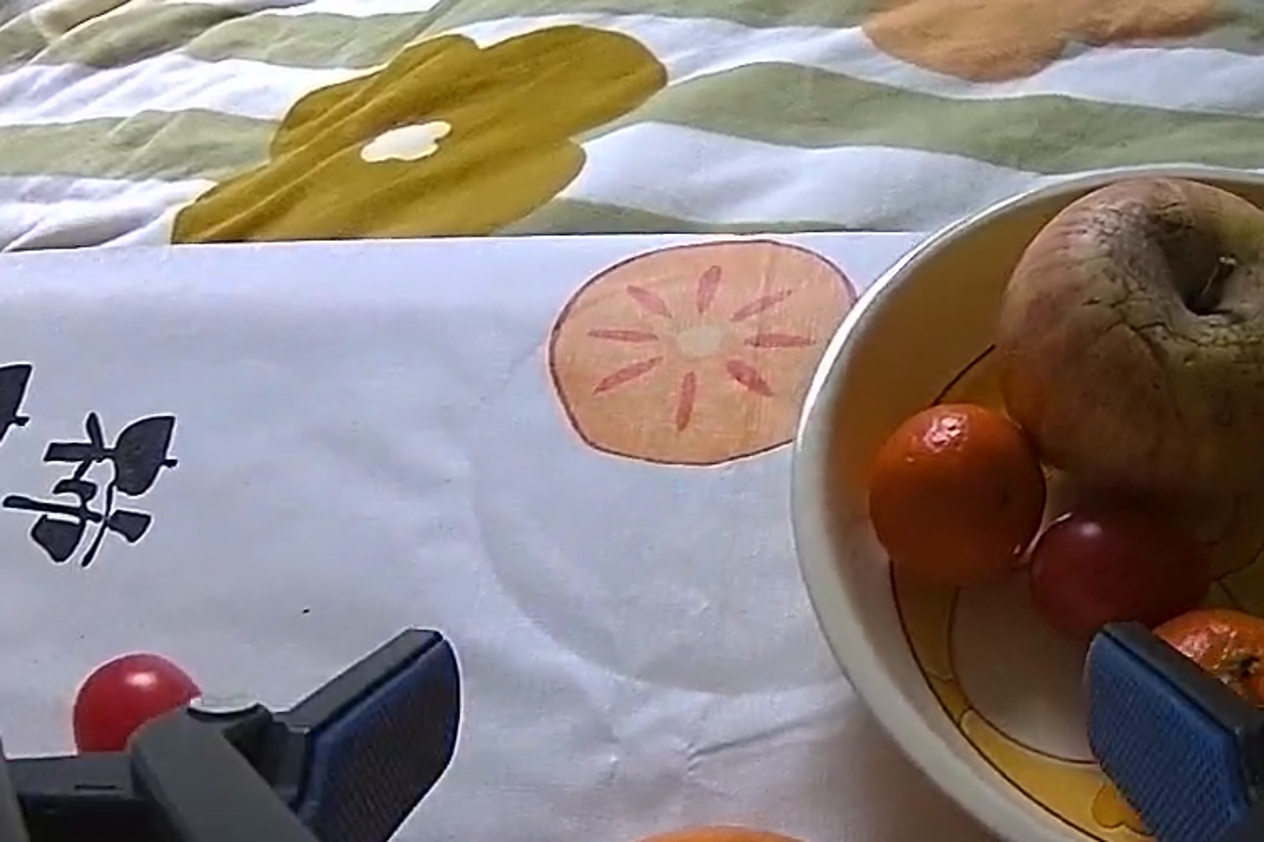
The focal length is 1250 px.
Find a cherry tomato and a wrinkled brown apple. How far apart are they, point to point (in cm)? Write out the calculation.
Cherry tomato: pixel (1112, 572), depth ≈ 23.2 cm
Wrinkled brown apple: pixel (1154, 336), depth ≈ 22.5 cm
Difference across the image ≈ 4.5 cm
Depth difference = 23.2 - 22.5 = 0.7 cm
Total distance = sqrt(difference across the image^2 + depth difference^2) = sqrt(4.5^2 + 0.7^2) = 4.6 cm
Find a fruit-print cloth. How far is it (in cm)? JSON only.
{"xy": [293, 547], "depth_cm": 28.3}
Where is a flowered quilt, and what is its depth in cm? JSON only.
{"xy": [627, 10], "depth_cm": 77.9}
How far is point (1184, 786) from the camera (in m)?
0.12
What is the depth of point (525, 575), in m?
0.27
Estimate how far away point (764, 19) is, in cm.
76.2
